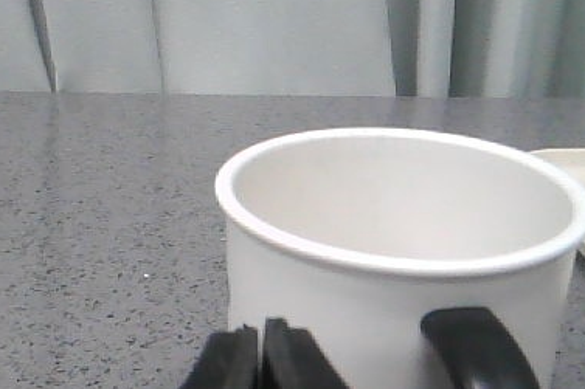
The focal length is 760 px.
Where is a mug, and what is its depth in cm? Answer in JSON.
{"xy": [366, 233], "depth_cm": 24.2}
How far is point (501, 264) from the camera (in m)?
0.155
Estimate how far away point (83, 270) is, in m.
0.331
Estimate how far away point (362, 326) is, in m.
0.161
